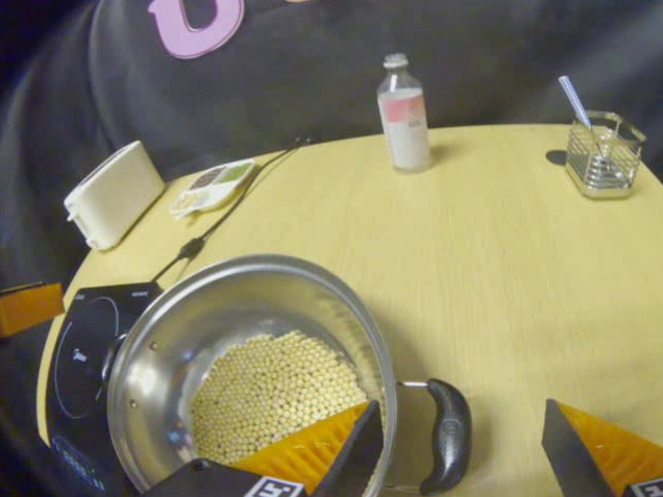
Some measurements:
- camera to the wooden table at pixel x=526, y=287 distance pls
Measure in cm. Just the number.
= 25.0
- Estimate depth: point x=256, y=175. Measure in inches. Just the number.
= 22.2
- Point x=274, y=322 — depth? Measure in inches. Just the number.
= 11.3
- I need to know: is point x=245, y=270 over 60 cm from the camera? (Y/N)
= N
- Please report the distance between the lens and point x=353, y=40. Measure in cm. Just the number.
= 48.4
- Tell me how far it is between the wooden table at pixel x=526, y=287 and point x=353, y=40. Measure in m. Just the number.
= 0.527
